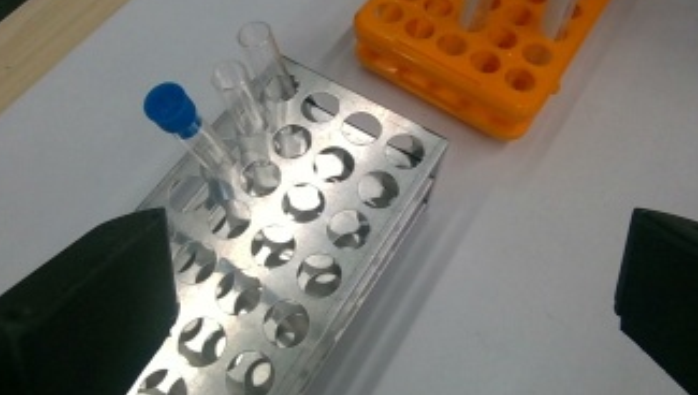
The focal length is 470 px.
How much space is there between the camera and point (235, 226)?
20.1 cm

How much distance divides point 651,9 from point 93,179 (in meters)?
0.418

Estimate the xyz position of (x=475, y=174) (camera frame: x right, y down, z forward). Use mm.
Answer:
(80, -14, 293)

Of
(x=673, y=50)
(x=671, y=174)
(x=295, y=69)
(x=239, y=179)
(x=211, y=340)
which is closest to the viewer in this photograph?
(x=211, y=340)

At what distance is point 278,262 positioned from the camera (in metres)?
0.195

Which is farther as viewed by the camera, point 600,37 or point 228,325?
point 600,37

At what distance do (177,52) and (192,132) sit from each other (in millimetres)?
184

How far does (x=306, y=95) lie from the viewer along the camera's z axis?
23.0 centimetres

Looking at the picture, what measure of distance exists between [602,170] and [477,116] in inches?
3.49

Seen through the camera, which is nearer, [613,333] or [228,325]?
[228,325]

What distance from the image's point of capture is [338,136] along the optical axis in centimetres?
21.9

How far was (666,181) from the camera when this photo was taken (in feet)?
0.952

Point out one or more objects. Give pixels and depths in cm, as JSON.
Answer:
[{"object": "steel rack", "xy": [327, 258], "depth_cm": 19.6}]

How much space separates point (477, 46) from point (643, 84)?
138 mm

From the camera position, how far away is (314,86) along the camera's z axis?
0.762 feet

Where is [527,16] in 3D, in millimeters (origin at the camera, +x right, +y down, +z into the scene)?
(112, -114, 289)

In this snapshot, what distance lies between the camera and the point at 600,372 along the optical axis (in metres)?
0.245

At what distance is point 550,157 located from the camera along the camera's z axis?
0.978 feet
